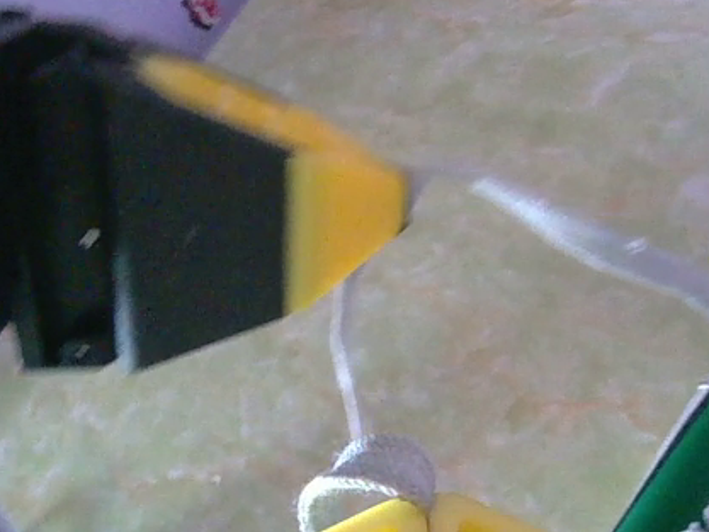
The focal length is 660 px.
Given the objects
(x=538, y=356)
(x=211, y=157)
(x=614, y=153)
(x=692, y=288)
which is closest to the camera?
(x=211, y=157)

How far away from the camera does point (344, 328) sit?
41.8 centimetres

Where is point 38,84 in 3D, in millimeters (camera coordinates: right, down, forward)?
(-54, -31, 119)

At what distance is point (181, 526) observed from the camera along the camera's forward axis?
41.4 cm

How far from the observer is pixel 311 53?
574 mm

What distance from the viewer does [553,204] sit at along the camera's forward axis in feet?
1.272

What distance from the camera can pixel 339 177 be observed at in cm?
13.5

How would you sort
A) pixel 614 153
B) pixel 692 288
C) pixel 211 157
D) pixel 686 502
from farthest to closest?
pixel 614 153 > pixel 692 288 > pixel 686 502 > pixel 211 157

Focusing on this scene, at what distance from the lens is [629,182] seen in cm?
36.9

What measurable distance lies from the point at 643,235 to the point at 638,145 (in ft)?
0.200

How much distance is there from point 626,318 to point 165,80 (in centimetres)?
27.7

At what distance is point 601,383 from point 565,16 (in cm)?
26.7

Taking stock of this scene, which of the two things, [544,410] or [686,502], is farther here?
[544,410]

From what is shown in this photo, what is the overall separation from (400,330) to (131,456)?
8.23 inches

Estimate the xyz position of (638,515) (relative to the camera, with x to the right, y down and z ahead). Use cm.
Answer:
(11.8, 10.4, 26.3)

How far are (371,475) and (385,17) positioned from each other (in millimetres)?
517

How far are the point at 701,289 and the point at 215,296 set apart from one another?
27.5 cm

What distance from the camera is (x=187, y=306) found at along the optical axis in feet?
0.446

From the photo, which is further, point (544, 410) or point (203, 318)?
point (544, 410)

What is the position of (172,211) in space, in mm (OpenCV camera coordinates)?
(-34, -10, 127)

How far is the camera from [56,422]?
0.515 metres

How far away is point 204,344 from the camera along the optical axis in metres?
0.140

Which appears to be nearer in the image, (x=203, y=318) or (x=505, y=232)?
(x=203, y=318)
